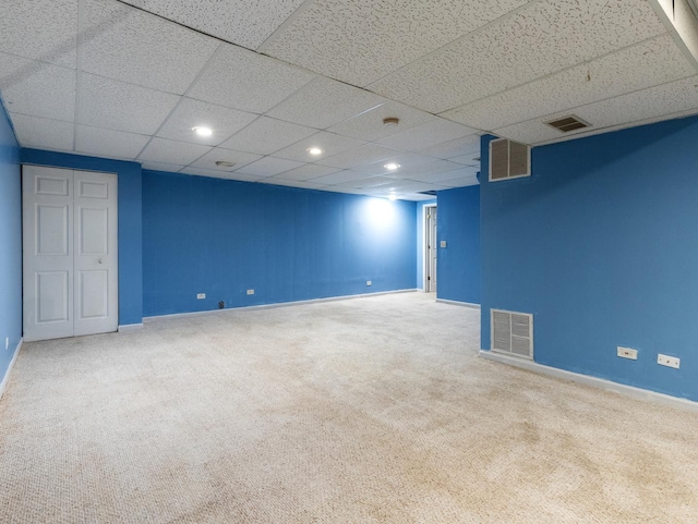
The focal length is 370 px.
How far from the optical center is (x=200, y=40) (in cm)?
211

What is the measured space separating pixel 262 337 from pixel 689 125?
485 centimetres

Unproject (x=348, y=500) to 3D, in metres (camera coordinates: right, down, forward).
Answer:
(0.00, 1.17, 1.82)

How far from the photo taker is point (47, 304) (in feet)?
15.8

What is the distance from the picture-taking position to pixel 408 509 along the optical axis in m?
1.76

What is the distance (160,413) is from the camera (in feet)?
9.09

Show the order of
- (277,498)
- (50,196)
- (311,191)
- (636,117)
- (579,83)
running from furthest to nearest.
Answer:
(311,191) → (50,196) → (636,117) → (579,83) → (277,498)

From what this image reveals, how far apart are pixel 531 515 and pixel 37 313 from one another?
5727 millimetres

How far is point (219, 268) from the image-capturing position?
22.1ft

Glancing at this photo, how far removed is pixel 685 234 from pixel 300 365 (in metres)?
3.53

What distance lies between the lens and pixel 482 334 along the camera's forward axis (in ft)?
13.8

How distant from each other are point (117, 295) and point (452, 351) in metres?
4.69

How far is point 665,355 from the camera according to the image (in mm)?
2998

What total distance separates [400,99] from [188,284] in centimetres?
504

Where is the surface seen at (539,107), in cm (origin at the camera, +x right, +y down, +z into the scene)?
(143, -117, 280)

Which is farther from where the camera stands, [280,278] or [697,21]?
[280,278]

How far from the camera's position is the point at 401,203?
9.49m

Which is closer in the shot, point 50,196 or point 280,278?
point 50,196

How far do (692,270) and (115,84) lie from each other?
15.1ft

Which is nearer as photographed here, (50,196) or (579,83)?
(579,83)

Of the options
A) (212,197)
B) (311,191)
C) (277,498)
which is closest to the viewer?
(277,498)

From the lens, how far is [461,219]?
25.6 feet

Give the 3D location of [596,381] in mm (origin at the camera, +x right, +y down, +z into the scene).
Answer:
(2208, 1073, 3330)
